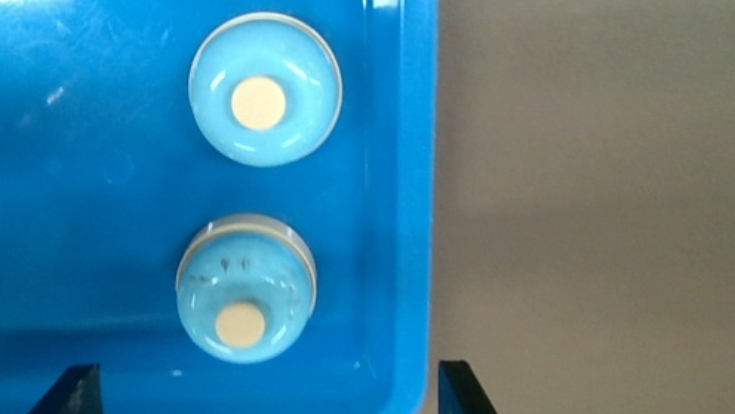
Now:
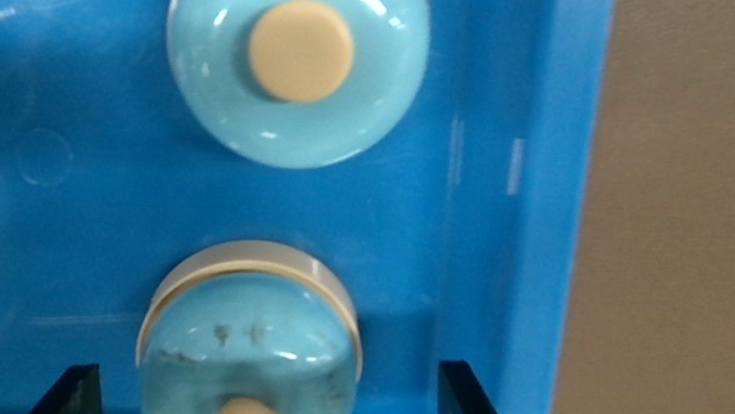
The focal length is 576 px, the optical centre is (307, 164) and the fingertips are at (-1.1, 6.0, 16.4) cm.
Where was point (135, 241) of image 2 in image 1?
[173, 215]
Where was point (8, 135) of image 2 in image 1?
[94, 152]
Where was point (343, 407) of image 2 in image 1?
[302, 308]
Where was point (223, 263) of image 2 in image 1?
[226, 226]
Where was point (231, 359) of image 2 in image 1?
[231, 278]
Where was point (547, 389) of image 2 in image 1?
[427, 291]
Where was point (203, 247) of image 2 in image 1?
[215, 217]
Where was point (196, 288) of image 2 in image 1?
[211, 241]
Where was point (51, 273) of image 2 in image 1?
[122, 237]
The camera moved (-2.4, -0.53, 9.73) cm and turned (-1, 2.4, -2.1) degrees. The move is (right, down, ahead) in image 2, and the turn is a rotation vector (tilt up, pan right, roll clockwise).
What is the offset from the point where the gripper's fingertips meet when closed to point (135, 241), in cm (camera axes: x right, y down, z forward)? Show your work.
Same point in image 1: (173, 215)
Lens distortion: small
Without the rotation = (173, 215) rotated by (1, -2.4, 2.1) degrees = (146, 200)
Shift in y = 200 - 241 = -41 px
Pixels from centre = 200 - 164 = 36 px
Depth = (focal length * move down - pixels from centre * move ahead) / shift = (576 * (-0.53) - 36 * 9.73) / (-41) = (-305.28 - 350.28) / (-41) = -655.56 / (-41) = 16.0 cm
Right of the camera = (x - centre x) * depth / focal length = (135 - 307) * 16.0 / 576 = -4.8 cm
Down from the camera = (y - centre y) * depth / focal length = (241 - 164) * 16.0 / 576 = 2.1 cm
From the fingertips = (right, down, depth) - fingertips = (-4.8, 2.1, 16.0) - (-1.1, 6.0, 16.4) = (-3.7, -3.9, -0.4) cm
Between the fingers? no
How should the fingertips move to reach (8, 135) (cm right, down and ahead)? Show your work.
Same point in image 1: (94, 152)
Lens distortion: small
Without the rotation = (94, 152) rotated by (1, -2.4, 2.1) degrees = (67, 133)
Shift in x = 67 - 8 = 59 px
Pixels from centre = 67 - 307 = -240 px
Depth = (focal length * move right - pixels from centre * move ahead) / shift = (576 * (-2.4) - (-240) * 9.73) / 59 = (-1382.4 - (-2335.2)) / 59 = 952.8 / 59 = 16.1 cm
Right of the camera = (x - centre x) * depth / focal length = (8 - 307) * 16.1 / 576 = -8.4 cm
Down from the camera = (y - centre y) * depth / focal length = (135 - 164) * 16.1 / 576 = -0.8 cm
From the fingertips = (right, down, depth) - fingertips = (-8.4, -0.8, 16.1) - (-1.1, 6.0, 16.4) = (-7.3, -6.8, -0.3) cm
Between the fingers? no
